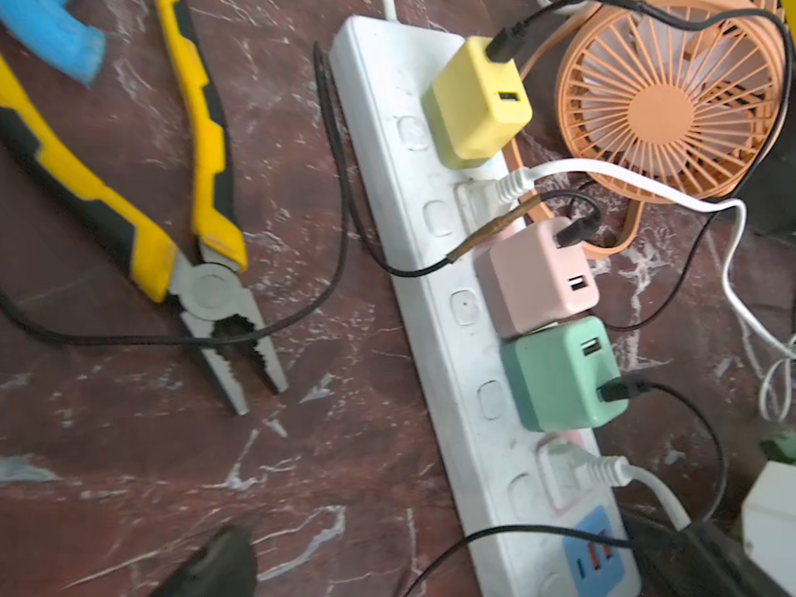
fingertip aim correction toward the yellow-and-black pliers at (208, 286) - Left by 95 mm, up by 5 mm.
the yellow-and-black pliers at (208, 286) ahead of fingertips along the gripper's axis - 93 mm.
